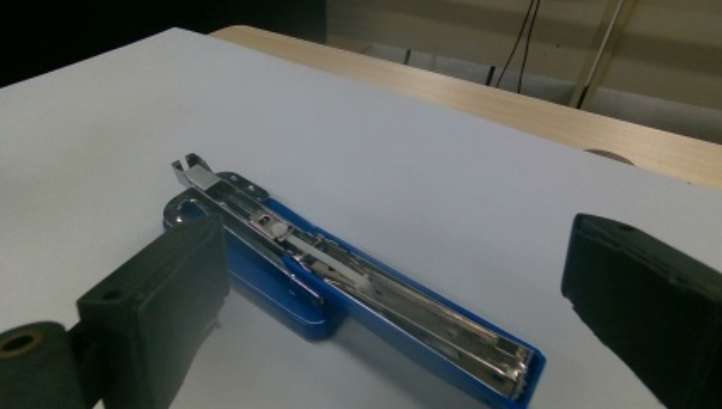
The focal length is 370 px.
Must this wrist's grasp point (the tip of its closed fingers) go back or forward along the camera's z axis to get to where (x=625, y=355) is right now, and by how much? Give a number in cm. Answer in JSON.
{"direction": "back", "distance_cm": 3.7}

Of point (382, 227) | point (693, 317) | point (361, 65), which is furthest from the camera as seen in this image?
point (361, 65)

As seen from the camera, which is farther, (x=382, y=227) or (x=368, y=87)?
(x=368, y=87)

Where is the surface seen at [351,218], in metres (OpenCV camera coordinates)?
(-0.006, 0.010, 0.234)

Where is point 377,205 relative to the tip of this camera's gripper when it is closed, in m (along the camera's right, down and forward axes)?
(0.002, -0.006, 0.129)

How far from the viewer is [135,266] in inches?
2.59

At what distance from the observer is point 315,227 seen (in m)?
0.18

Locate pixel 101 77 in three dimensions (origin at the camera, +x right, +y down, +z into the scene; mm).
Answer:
(-284, -138, 402)

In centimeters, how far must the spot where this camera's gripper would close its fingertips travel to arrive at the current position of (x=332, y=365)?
8.9

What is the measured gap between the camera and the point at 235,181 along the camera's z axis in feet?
0.78

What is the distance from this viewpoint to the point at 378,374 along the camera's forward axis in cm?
16.4

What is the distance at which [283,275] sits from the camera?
18.4 centimetres

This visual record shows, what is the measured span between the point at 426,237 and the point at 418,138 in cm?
10.3

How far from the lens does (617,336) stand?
0.253 feet

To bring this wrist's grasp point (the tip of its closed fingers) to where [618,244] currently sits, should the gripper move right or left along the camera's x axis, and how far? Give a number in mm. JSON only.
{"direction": "right", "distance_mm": 45}

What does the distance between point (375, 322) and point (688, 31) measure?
1.36m

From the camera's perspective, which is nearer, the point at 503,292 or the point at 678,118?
the point at 503,292

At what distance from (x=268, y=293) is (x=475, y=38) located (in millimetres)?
1333

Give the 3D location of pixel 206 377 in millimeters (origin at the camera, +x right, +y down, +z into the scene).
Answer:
(-69, 78, 166)

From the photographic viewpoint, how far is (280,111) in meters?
0.33

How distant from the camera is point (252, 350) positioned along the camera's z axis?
0.17 metres

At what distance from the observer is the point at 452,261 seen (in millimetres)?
206

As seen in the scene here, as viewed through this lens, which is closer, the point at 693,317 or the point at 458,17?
the point at 693,317

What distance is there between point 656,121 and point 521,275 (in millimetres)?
1359

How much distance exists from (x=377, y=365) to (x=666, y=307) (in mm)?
123

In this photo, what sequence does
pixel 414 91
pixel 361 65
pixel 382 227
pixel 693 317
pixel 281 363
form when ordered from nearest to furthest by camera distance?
pixel 693 317 → pixel 281 363 → pixel 382 227 → pixel 414 91 → pixel 361 65

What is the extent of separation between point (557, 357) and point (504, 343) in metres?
0.06
